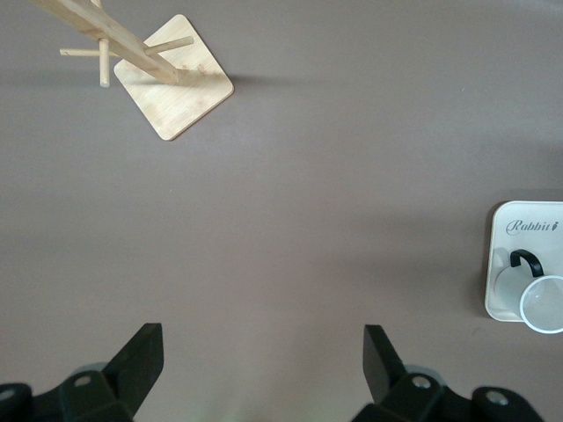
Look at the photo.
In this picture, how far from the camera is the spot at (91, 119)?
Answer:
24.6 in
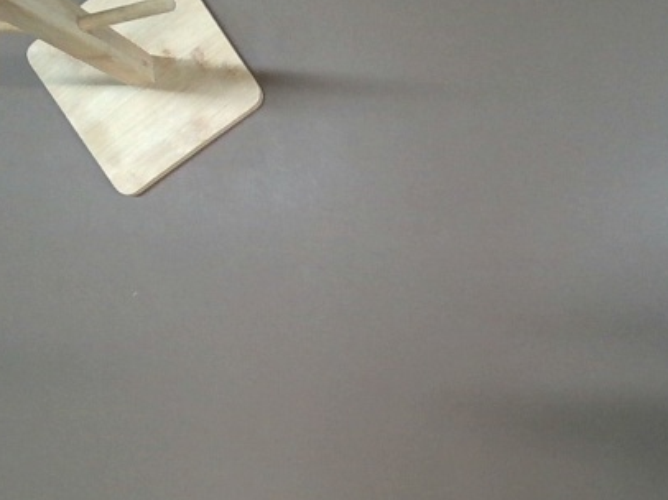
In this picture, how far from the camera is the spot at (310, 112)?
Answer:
23.1 in
